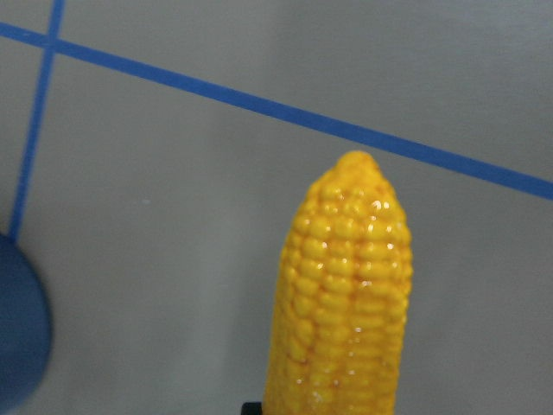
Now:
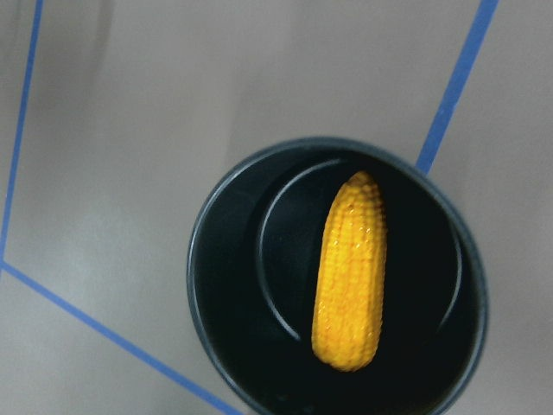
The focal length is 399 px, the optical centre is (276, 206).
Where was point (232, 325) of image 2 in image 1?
out of view
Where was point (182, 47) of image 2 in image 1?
out of view
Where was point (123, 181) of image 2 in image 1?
out of view
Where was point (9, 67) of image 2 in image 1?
out of view
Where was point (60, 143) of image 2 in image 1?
out of view
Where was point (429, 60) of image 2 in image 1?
out of view
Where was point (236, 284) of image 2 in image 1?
out of view
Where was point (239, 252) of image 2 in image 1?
out of view
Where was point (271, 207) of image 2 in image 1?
out of view
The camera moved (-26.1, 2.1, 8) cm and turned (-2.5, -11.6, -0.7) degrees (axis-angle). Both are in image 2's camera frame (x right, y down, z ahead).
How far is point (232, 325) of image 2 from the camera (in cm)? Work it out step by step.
Match in image 1: out of view, so can't triangulate
Estimated depth ≈ 27.9 cm
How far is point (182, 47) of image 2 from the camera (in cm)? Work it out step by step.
Match in image 1: out of view, so can't triangulate
Estimated depth ≈ 34.1 cm
